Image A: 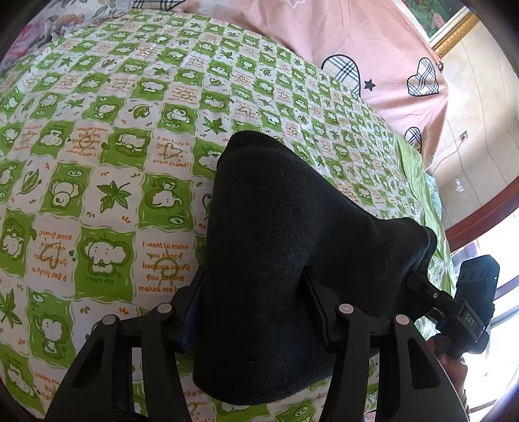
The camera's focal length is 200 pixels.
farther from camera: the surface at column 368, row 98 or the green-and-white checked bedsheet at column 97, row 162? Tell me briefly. Farther: the surface at column 368, row 98
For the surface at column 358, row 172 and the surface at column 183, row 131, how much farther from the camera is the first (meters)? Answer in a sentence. I'd say 0.149 meters.
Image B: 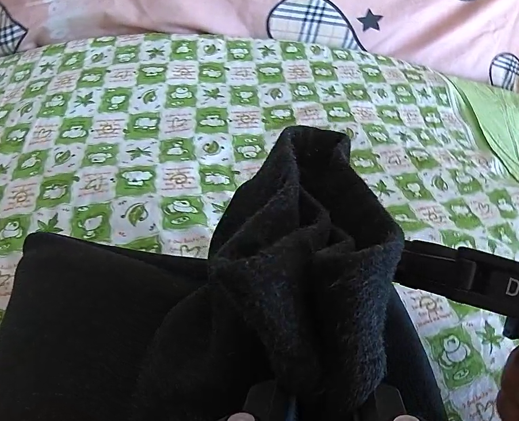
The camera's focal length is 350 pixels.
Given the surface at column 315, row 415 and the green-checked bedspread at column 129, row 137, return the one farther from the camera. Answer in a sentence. The more distant is the green-checked bedspread at column 129, row 137.
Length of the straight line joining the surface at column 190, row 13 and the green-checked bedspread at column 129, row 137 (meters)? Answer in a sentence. It's about 0.250 meters.
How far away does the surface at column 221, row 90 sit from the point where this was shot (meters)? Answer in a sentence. That's 0.445 meters.
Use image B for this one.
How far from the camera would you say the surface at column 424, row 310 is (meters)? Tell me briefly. About 0.230 meters from the camera.
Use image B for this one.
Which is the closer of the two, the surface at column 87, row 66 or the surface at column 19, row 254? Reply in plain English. The surface at column 19, row 254, by the look of it.
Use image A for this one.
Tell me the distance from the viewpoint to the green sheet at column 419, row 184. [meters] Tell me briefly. 0.566 meters from the camera.
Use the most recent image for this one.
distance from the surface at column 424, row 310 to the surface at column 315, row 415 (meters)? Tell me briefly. About 0.176 meters.
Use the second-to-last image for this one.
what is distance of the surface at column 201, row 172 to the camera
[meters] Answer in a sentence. I'd say 0.160 meters.
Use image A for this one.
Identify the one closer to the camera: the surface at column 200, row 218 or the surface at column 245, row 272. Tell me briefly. The surface at column 245, row 272.
